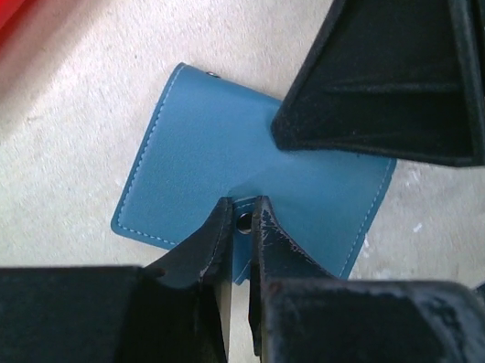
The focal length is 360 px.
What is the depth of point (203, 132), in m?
0.151
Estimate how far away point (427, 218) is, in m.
0.174
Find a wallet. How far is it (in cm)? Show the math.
Location: (209, 148)
Edges: (142, 144), (365, 234)
Span in the image = sqrt((365 - 142)^2 + (234 - 144)^2) = 240 px
Actual span ≈ 10.4 cm
Depth = focal length * actual span / span in the image = 360 * 10.4 / 240 = 15.6 cm
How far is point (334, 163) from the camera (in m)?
0.154
